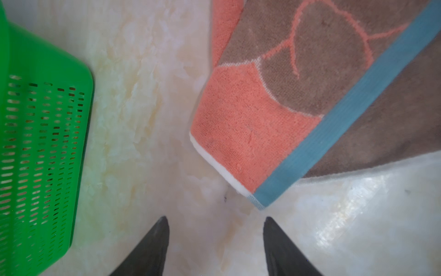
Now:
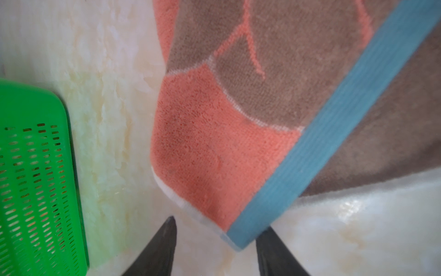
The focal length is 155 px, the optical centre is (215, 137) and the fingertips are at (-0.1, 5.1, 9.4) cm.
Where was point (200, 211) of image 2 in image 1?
[233, 175]
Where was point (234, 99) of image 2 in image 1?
[271, 92]
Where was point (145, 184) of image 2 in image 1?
[162, 159]
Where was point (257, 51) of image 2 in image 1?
[296, 58]
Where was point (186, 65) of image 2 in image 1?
[238, 61]
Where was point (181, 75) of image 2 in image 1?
[233, 67]
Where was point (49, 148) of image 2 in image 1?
[72, 111]
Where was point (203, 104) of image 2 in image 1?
[245, 92]
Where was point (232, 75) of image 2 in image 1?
[273, 73]
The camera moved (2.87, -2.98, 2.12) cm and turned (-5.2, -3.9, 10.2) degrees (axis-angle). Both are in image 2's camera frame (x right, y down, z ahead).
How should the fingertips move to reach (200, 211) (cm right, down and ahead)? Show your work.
Same point in image 1: (233, 175)
Lens distortion: small
Without the rotation = (233, 175) rotated by (5.2, 3.9, -10.2) degrees = (249, 156)
Disparity in y = 156 - 211 = -55 px
Pixels from centre = 156 - 137 = 19 px
Depth = (focal length × move down - pixels from centre × move ahead) / disparity = (155 × (-2.98) - 19 × 2.12) / (-55) = (-461.9 - 40.28) / (-55) = -502.18 / (-55) = 9.1 cm
Right of the camera ≈ -0.9 cm
Down from the camera ≈ 4.1 cm
Offset = (right, down, depth) - fingertips = (-0.9, 4.1, 9.1) - (-0.1, 5.1, 9.4) = (-0.8, -1.0, -0.3) cm
Is that point where the fingertips would close? maybe
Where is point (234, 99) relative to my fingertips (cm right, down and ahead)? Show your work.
Same point in image 1: (271, 92)
Lens distortion: small
Without the rotation = (271, 92) rotated by (5.2, 3.9, -10.2) degrees = (275, 64)
Disparity in x = 275 - 234 = 41 px
Pixels from centre = 275 - 215 = 60 px
Depth = (focal length × move right - pixels from centre × move ahead) / disparity = (155 × 2.87 - 60 × 2.12) / 41 = (444.85 - 127.2) / 41 = 317.65 / 41 = 7.7 cm
Right of the camera = (x - centre x) × depth / focal length = (234 - 215) × 7.7 / 155 = 0.9 cm
Down from the camera = (y - centre y) × depth / focal length = (99 - 137) × 7.7 / 155 = -1.9 cm
Offset = (right, down, depth) - fingertips = (0.9, -1.9, 7.7) - (-0.1, 5.1, 9.4) = (1.0, -7.0, -1.7) cm
Is that point where the fingertips would close? no
